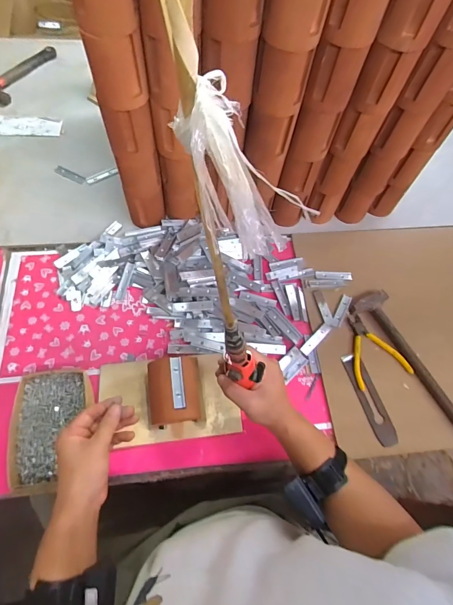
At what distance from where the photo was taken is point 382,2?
413mm

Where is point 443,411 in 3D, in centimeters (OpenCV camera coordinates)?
(38.4, 19.2, 61.7)

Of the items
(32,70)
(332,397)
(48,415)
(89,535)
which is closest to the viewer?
(89,535)

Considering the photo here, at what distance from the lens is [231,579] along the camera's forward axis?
1.093ft

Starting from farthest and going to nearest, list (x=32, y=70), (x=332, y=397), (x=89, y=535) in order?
(x=32, y=70) > (x=332, y=397) > (x=89, y=535)

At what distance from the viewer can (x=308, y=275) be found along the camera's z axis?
739 mm

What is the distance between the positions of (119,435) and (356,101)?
24.22 inches

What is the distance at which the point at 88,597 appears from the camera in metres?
0.393

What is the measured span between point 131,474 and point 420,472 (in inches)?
38.77

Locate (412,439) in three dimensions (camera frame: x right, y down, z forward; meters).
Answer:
(0.341, 0.250, 0.643)

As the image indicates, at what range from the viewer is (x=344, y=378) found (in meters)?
0.645

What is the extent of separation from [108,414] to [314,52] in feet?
1.884

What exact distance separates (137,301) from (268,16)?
0.508m

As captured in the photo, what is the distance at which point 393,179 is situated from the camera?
708mm

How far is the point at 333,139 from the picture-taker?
605 millimetres

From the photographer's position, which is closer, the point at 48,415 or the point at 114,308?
the point at 48,415

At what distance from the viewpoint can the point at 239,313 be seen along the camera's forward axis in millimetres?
690

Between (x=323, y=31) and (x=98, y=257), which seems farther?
(x=98, y=257)

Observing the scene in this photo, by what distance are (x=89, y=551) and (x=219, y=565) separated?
0.597 ft

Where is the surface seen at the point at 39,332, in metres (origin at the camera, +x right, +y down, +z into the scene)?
(-0.352, 0.056, 0.666)

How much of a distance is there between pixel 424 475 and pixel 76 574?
3.600 feet

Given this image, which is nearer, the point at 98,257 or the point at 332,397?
the point at 332,397

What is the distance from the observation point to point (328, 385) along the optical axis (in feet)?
2.121
